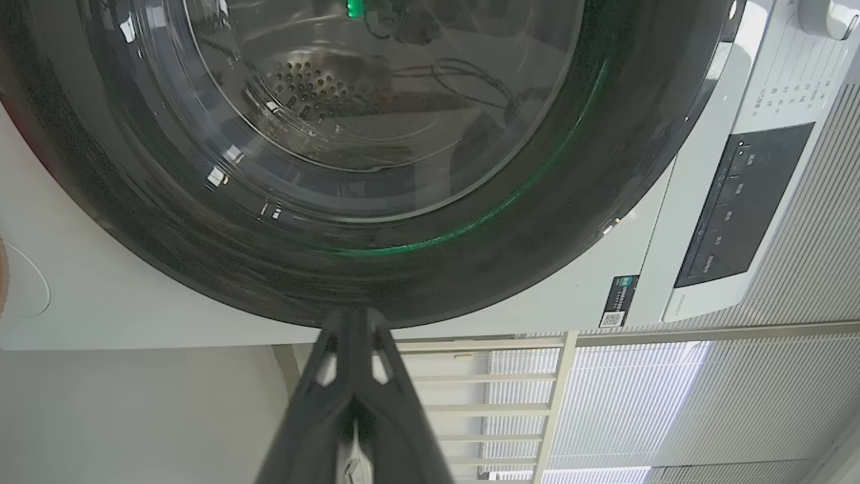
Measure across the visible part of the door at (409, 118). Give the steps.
Real size ≈ 45.1 cm
Endpoints: (12, 118), (695, 118)
Size in pixels = 695 - 12 = 683 px
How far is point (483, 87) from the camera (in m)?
0.33
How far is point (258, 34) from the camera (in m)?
0.34
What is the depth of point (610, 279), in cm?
42.1
